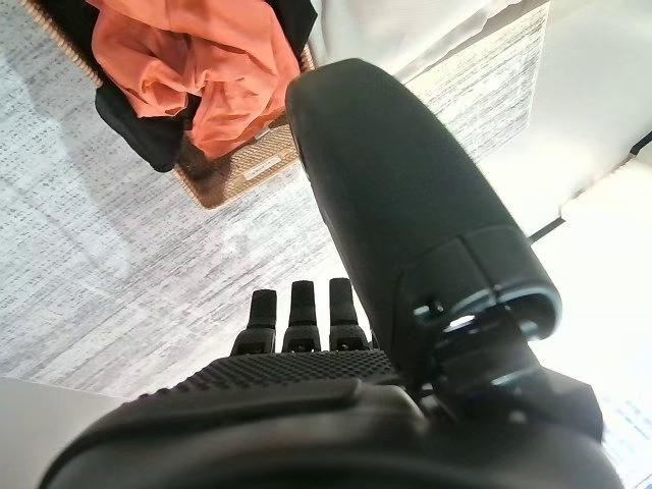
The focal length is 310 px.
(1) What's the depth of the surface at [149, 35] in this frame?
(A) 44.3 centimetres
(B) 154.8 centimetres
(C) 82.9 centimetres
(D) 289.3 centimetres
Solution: (A)
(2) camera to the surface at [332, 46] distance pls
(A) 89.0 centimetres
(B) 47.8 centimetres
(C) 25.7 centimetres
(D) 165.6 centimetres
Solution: (B)
